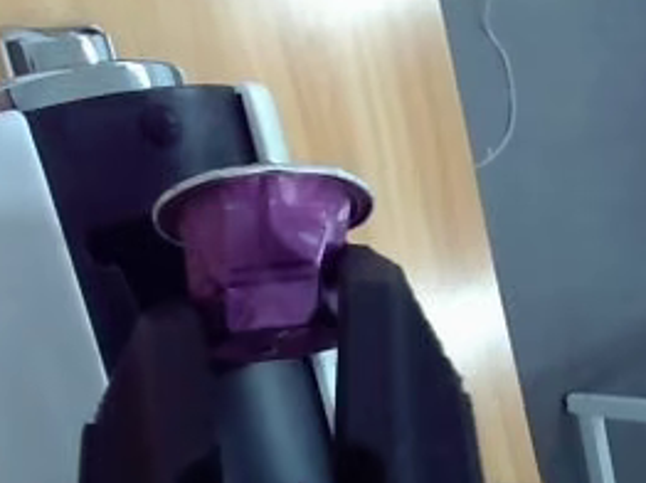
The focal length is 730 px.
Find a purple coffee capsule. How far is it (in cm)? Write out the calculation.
Location: (262, 227)
Opposite edges: (262, 166), (262, 358)
Size in the image = 358 - 166 = 192 px
Real size ≈ 3.0 cm
Depth = focal length × real size / size in the image = 730 × 3.0 / 192 = 11.4 cm
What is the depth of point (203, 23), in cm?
40.7
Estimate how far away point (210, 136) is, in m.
0.154
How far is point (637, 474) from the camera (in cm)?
199.3
